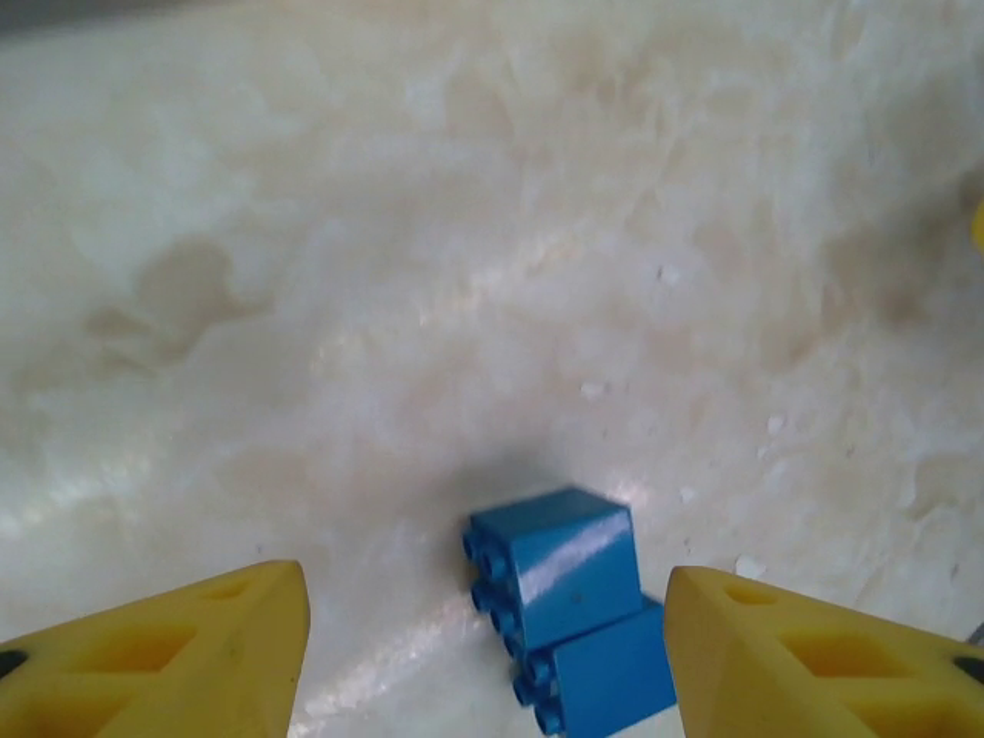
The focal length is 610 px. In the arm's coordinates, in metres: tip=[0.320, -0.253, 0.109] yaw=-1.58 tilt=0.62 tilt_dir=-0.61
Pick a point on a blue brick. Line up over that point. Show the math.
Blue brick: pixel (551, 554)
Where the gripper would land: (370, 502)
Error right in the image ≈ 0.043 m
Error up in the image ≈ -0.011 m
Image right, in the arm's axes = (cos(yaw), sin(yaw)) = (cos(-1.58), sin(-1.58)) = (-0.009, -1.000)
Image up, in the arm's axes = (-sin(yaw), cos(yaw)) = (1.000, -0.009)
Move = error right × image right + error up × image up = 0.043 × (-0.009, -1.000) + (-0.011) × (1.000, -0.009) = (-0.011, -0.043) m
Target = tip + move = (0.320, -0.253) + (-0.011, -0.043) = (0.309, -0.296) m
Distance to move = √((-0.011)² + (-0.043)²) = 0.044 m
Lined up to begin with (within 0.02 m)? 0.044 ≥ 0.02, so no
